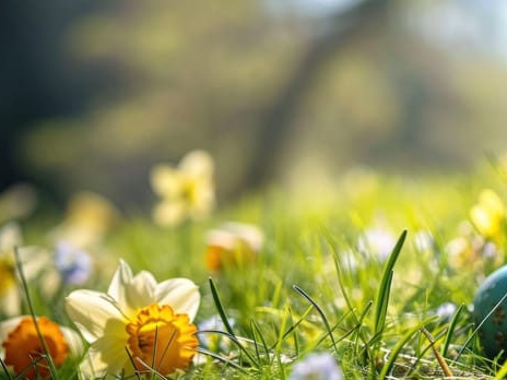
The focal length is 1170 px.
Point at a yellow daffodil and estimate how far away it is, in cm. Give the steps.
Location: (184, 189)
Endpoints: (162, 225), (207, 153)
Size in the image = sqrt((207 - 162)^2 + (225 - 153)^2) = 85 px
Physical size ≈ 5.5 cm
Distance from the camera = focal length * physical size / size in the image = 1170 * 5.5 / 85 = 75.7 cm
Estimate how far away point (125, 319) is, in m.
0.44
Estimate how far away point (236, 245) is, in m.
0.65
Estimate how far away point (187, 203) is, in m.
0.75
